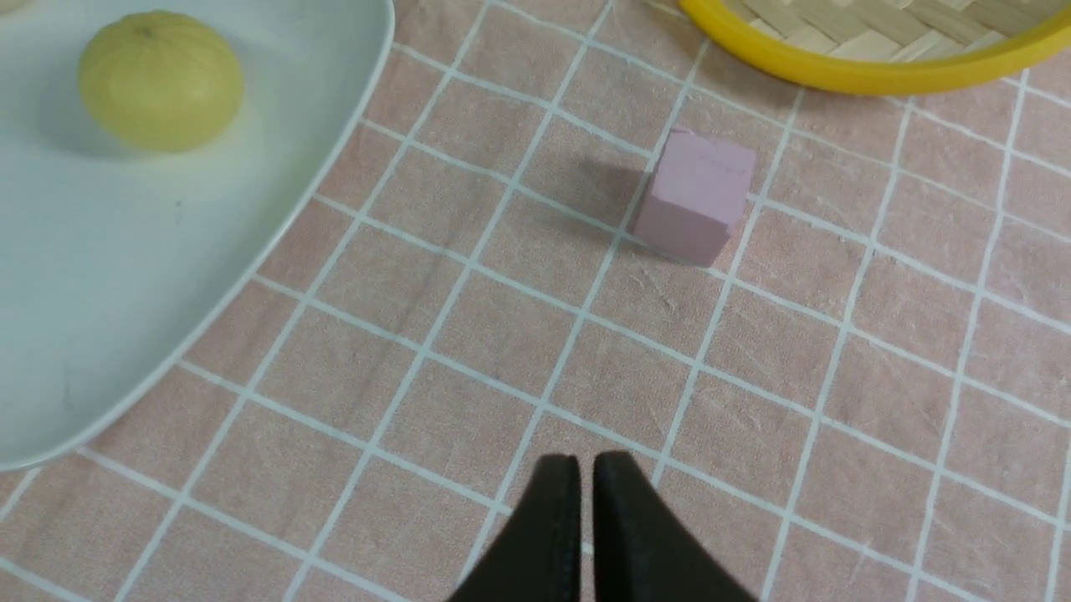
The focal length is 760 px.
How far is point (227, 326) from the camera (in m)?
0.279
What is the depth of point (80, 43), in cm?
31.4
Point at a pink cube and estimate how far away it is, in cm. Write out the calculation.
Location: (700, 181)
Edges: (676, 257), (716, 141)
Size in the image = sqrt((716 - 676)**2 + (257 - 141)**2) = 123 px
Physical size ~ 4.7 cm
Distance = focal length * physical size / size in the image = 760 * 4.7 / 123 = 29.0 cm
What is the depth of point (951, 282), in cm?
31.5
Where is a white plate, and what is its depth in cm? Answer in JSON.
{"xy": [139, 235], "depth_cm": 28.5}
